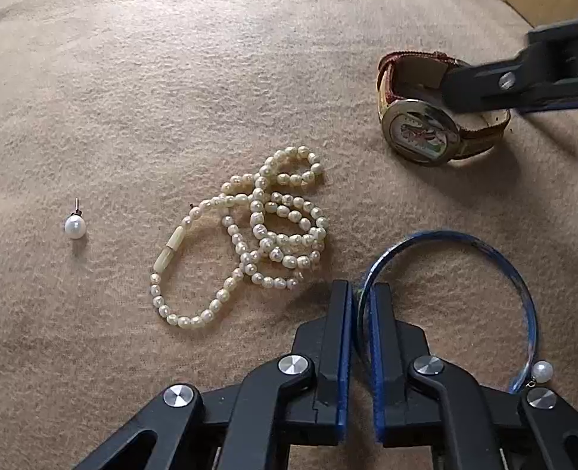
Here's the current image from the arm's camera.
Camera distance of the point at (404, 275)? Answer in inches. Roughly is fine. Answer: ~5 inches
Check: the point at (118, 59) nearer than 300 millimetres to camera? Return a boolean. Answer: true
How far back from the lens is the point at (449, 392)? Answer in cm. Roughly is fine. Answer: ~7 centimetres
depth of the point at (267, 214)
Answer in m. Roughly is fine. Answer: ~0.13 metres
